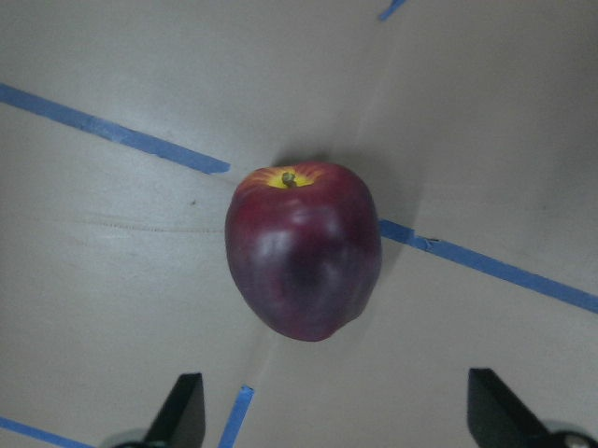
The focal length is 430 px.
<question>What's nearer the camera in this picture, the surface at (x=411, y=287) or the surface at (x=318, y=230)?</question>
<answer>surface at (x=318, y=230)</answer>
<question>Could you work out the distance between the surface at (x=327, y=14) and the surface at (x=318, y=230)? Answer in inches. Digits only.</question>
<answer>4.2</answer>
<question>From where this photo was taken, how far away is the surface at (x=327, y=14)? Answer in inches. Digits only.</question>
<answer>8.2</answer>
<question>What distance separates the surface at (x=58, y=203) from the camera? Answer in inches. Digits only.</question>
<answer>9.9</answer>
<question>How long would a straight line from the surface at (x=411, y=287) to the surface at (x=368, y=366) be? Answer in inches. Digits only.</question>
<answer>2.4</answer>
<question>Distance of the surface at (x=58, y=203) relative to the surface at (x=268, y=125)? Answer in inches. Digits only.</question>
<answer>5.2</answer>
<question>Depth estimate for the surface at (x=446, y=215), please. Answer in inches. Digits only.</question>
<answer>9.4</answer>
